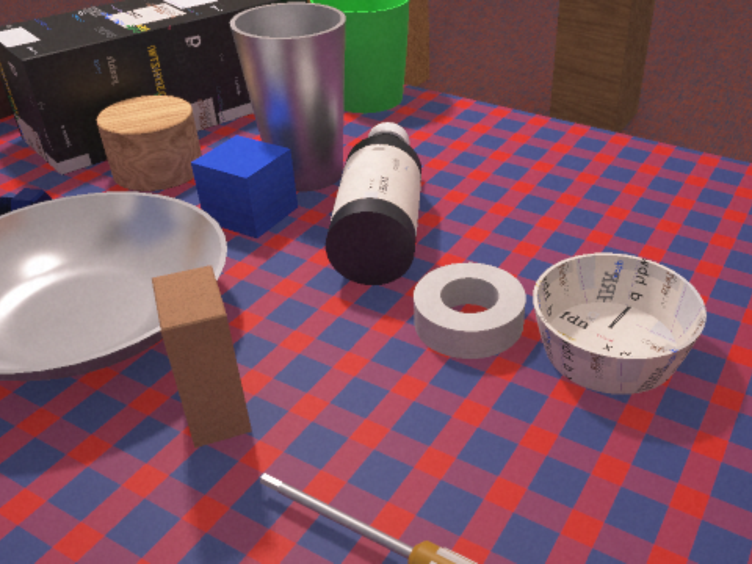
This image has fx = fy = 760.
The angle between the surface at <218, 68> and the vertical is 0 deg.
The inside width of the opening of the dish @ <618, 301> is 83 millimeters.
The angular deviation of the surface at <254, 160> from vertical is 89 deg.
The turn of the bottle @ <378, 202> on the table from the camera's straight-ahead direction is 7 deg.
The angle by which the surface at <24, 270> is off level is 34 deg.
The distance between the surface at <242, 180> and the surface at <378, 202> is 97 millimeters.
